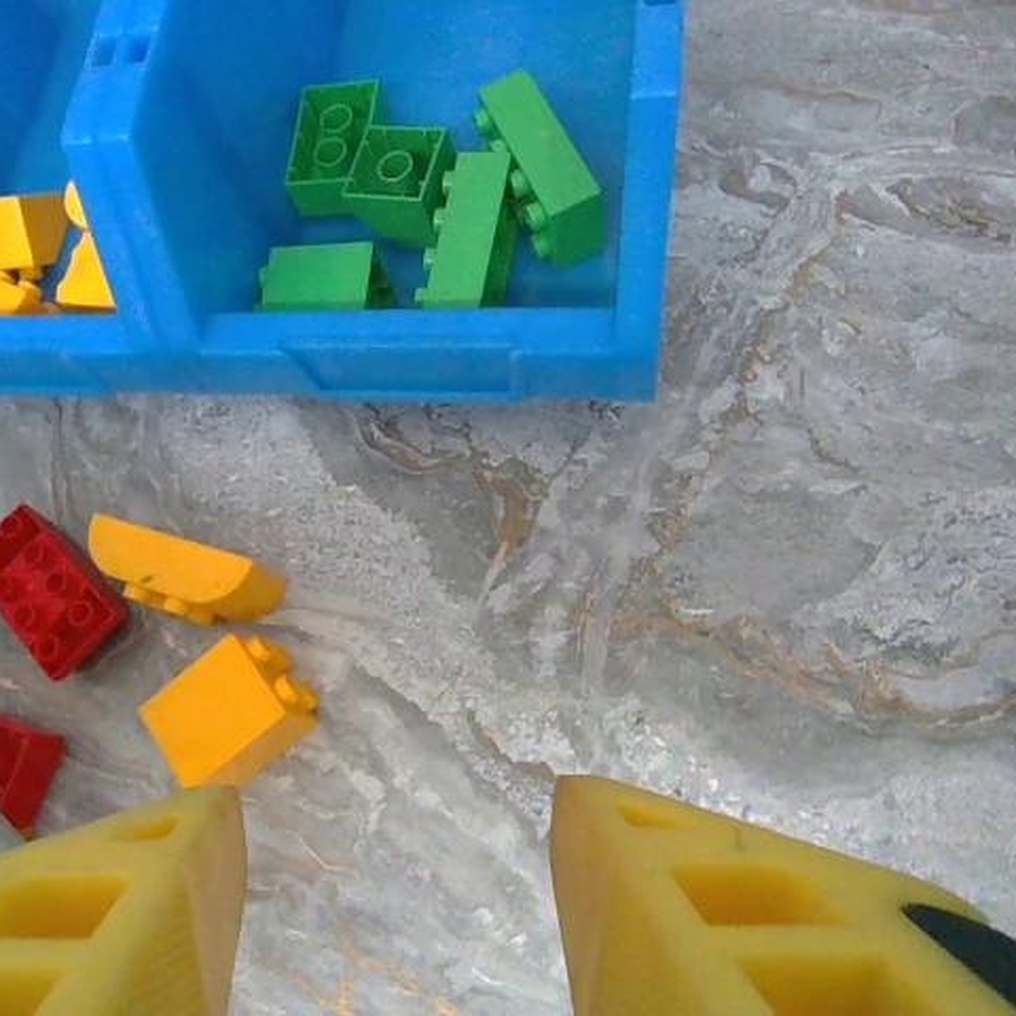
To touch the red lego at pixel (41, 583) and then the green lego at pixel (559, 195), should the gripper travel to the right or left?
Right
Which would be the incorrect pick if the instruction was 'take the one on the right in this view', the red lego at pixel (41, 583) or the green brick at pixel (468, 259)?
The red lego
